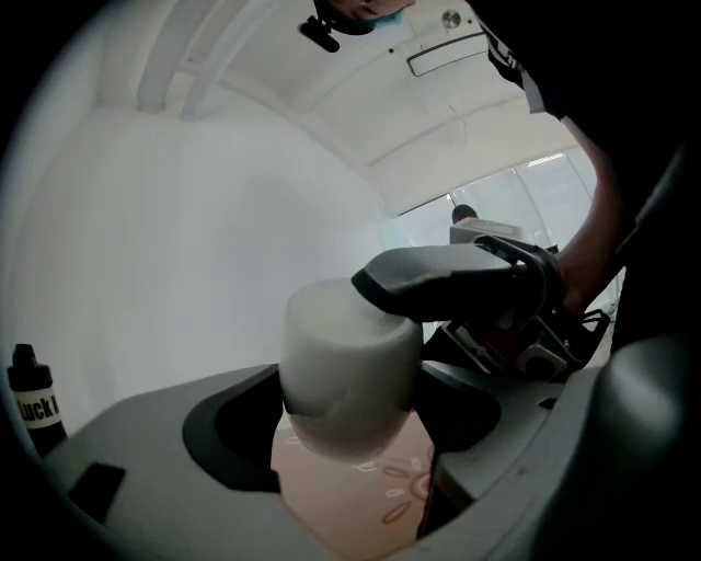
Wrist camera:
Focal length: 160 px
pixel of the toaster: toaster not found
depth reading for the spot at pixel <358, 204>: 149.5 cm
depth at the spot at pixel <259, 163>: 66.5 cm
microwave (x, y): no microwave in view
